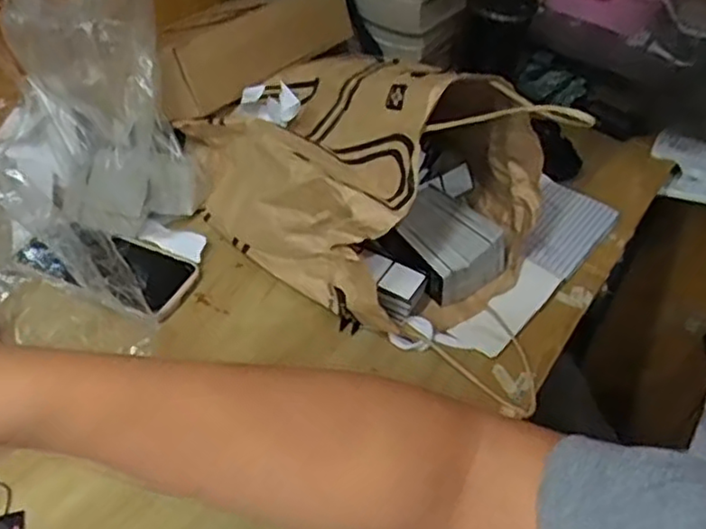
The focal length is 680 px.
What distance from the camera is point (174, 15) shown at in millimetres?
875

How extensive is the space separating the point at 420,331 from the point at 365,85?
8.47 inches

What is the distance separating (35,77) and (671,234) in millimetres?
934

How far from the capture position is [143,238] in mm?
651

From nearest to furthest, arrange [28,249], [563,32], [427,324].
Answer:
[28,249], [427,324], [563,32]

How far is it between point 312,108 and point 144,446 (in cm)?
45.0

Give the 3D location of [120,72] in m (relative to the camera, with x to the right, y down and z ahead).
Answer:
(-0.220, -0.181, 0.641)

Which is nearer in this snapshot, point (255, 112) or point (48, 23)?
point (48, 23)

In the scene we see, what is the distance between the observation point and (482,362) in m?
0.587

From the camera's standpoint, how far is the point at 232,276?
25.24 inches

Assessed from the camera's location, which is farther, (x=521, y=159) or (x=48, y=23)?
(x=521, y=159)

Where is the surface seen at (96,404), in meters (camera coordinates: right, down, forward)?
(-0.090, 0.049, 0.236)

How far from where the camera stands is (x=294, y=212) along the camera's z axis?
57.7 cm

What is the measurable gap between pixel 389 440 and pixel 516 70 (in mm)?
760

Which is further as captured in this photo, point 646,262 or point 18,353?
point 646,262

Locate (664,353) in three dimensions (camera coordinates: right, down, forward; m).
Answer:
(0.603, 0.172, 1.311)

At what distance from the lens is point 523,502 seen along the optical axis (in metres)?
0.274

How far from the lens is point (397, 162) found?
0.522 meters

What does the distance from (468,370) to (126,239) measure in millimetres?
339

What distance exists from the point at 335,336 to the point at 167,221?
0.220 meters

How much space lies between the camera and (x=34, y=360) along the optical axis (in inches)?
9.02

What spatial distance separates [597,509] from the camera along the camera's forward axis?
24.8 cm

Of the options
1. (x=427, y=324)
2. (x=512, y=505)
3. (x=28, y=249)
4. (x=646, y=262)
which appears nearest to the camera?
(x=512, y=505)
